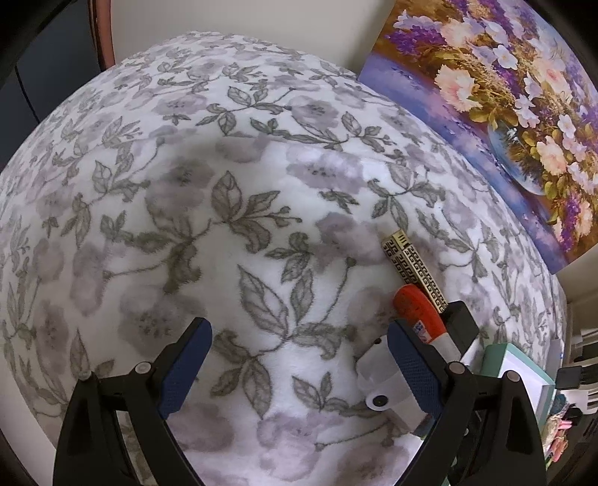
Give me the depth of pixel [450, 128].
11.0in
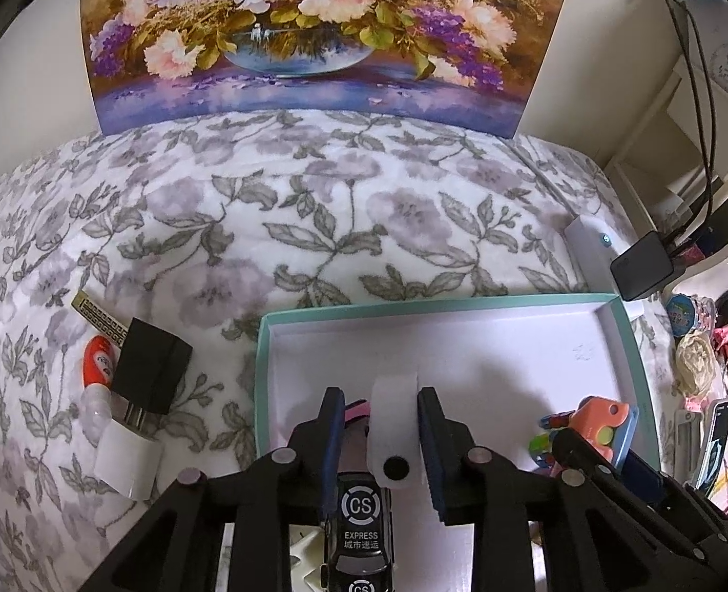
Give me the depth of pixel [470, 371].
7.9in
